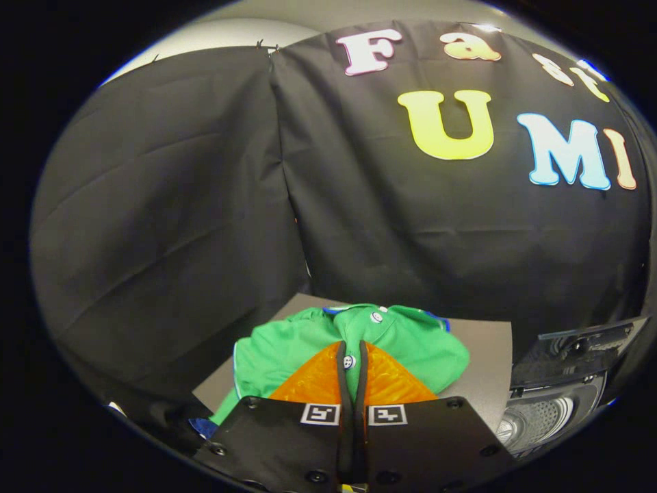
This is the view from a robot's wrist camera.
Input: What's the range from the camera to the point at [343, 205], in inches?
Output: 32.9 inches
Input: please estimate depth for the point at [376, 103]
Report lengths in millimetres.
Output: 629 millimetres
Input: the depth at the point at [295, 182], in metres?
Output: 0.834 metres
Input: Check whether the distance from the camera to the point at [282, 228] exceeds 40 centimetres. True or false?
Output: true
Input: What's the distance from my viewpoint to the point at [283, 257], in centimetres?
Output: 88.2 centimetres
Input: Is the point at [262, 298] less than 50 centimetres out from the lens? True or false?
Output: false
